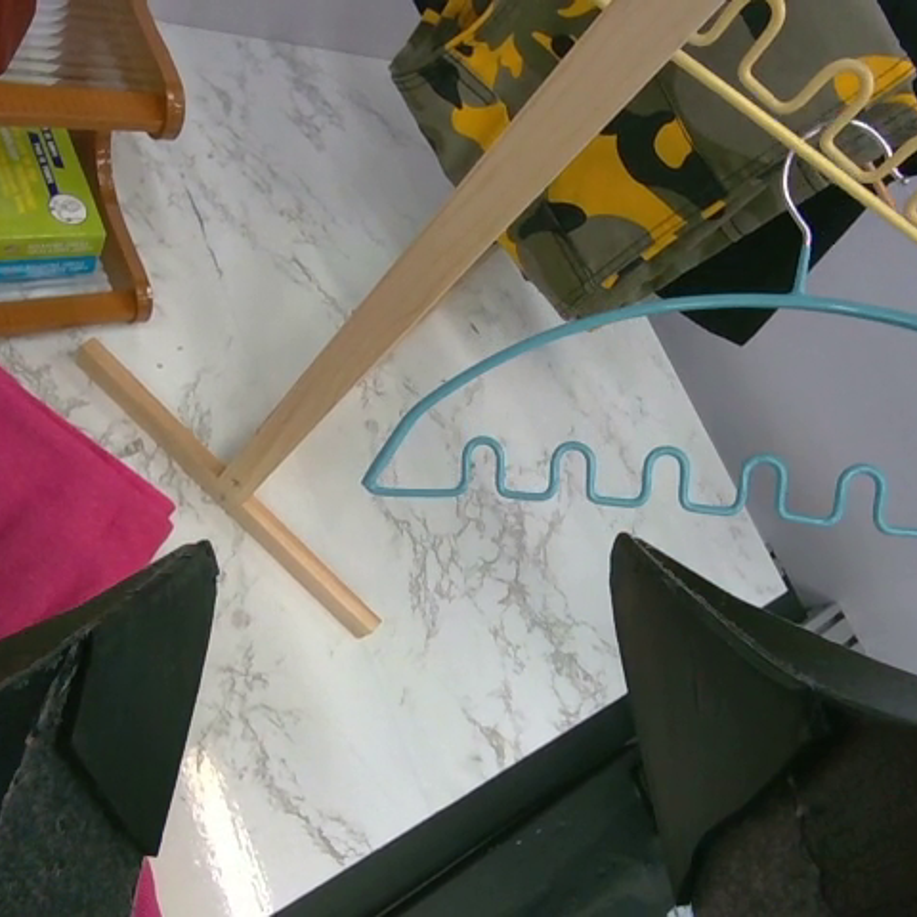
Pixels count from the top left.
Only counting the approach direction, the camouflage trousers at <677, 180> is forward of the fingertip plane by 35.2 cm.
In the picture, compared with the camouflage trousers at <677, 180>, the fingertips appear lower.
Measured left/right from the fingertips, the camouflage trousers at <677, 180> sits 16.5 cm right.
